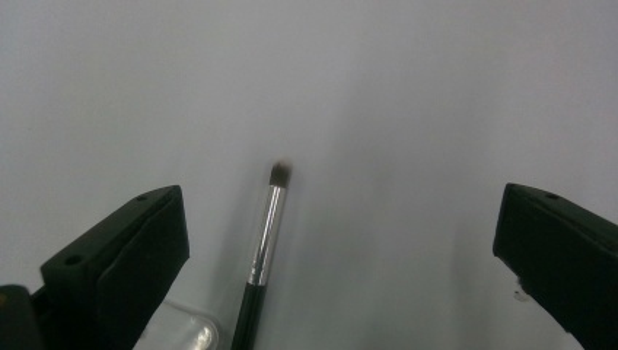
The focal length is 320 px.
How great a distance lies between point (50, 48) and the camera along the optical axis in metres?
0.147

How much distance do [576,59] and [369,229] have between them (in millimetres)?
133

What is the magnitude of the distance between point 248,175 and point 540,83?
0.478 ft

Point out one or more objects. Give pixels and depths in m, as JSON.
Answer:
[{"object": "small makeup brush", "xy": [264, 241], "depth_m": 0.136}]

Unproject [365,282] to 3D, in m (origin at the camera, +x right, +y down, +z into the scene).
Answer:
(0.024, 0.046, 0.134)

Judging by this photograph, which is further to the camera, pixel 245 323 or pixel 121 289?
pixel 245 323

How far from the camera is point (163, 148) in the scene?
141 mm

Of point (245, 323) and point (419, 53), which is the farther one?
point (419, 53)

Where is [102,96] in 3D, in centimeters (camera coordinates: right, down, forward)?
(-9.5, -3.6, 14.4)

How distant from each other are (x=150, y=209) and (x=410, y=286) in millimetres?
108

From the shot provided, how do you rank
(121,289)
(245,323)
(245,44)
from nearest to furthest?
(121,289), (245,323), (245,44)

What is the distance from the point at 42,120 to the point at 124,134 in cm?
3.7

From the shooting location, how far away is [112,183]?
5.43 inches

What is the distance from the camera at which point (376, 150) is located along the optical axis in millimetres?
144

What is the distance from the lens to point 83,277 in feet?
0.182

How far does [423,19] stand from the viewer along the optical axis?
6.10 inches

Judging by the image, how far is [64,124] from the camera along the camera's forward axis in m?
0.141

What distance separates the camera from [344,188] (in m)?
0.141
